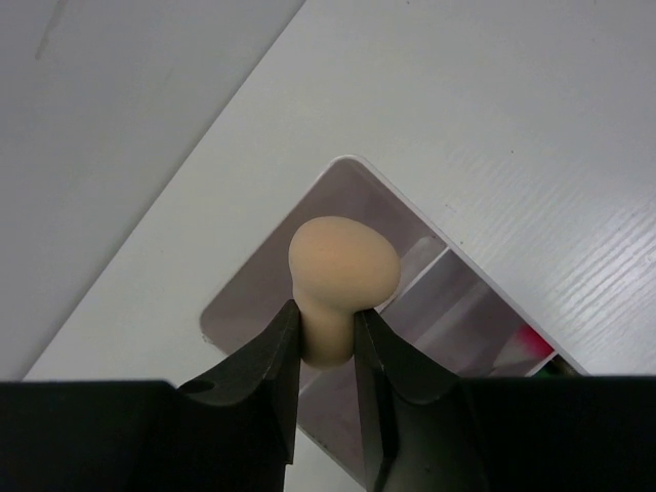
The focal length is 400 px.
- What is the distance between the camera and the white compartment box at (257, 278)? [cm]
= 16.8
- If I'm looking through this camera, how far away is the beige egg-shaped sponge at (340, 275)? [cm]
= 12.2
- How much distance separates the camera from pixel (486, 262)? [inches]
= 9.7
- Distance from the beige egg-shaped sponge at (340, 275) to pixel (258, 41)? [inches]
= 11.5
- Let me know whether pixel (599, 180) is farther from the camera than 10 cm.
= Yes.
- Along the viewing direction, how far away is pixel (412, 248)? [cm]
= 26.3
